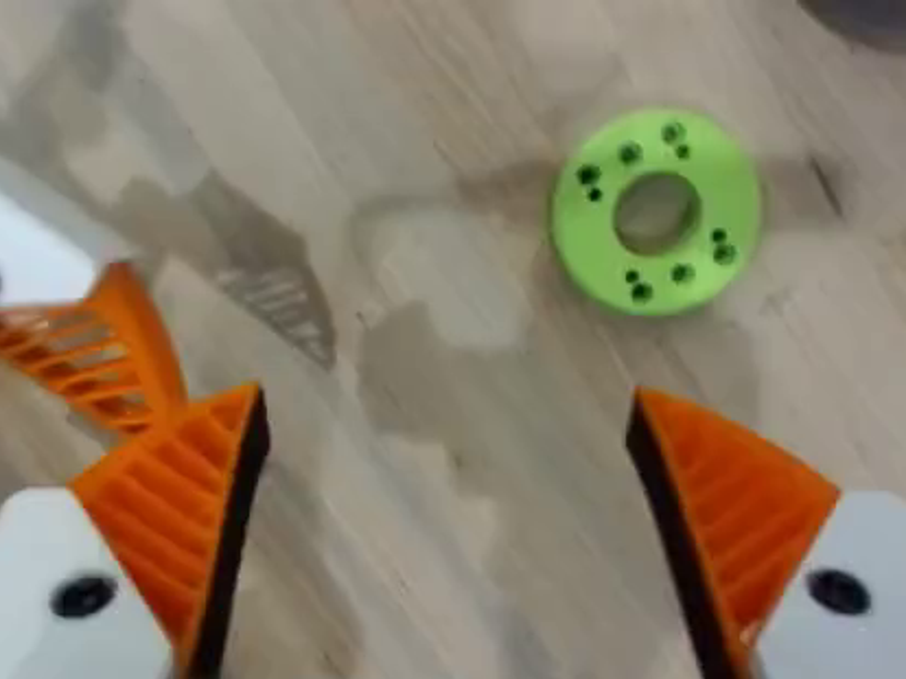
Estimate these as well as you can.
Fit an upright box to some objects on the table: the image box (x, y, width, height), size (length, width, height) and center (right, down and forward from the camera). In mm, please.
1. green plastic ring: [551, 110, 211, 205], [88, 87, 22], [91, -57, 369] mm

